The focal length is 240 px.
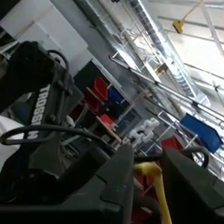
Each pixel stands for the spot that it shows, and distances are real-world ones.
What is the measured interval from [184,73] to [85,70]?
1.969m

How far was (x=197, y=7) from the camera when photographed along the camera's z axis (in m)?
3.580

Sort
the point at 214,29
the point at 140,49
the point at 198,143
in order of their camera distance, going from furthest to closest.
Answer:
the point at 140,49 > the point at 214,29 > the point at 198,143

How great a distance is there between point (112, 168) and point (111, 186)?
1.2 cm

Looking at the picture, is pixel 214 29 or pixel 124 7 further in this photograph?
pixel 124 7

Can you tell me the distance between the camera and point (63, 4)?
4.936m

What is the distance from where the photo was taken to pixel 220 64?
4.169 meters

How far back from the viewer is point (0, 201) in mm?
271

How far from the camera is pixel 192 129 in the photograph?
10.163 ft

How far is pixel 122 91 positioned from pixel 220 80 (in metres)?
2.017

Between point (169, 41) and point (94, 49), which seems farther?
point (94, 49)

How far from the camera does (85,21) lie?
17.004 ft

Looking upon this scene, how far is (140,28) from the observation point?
16.277ft

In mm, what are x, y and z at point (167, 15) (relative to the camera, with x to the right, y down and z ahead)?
(1045, -1792, 4479)

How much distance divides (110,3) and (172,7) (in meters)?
1.373

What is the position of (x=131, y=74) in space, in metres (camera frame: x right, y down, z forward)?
(0.456, -0.880, 5.676)

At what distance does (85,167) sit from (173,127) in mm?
3423

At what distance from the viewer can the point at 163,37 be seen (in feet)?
14.801

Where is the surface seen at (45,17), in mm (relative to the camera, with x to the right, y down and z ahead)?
(-1185, -1685, 4406)

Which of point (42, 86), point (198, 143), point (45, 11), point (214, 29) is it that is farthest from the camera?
point (45, 11)

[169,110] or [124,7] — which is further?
[169,110]

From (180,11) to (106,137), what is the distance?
2.503 m

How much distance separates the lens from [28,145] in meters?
0.315
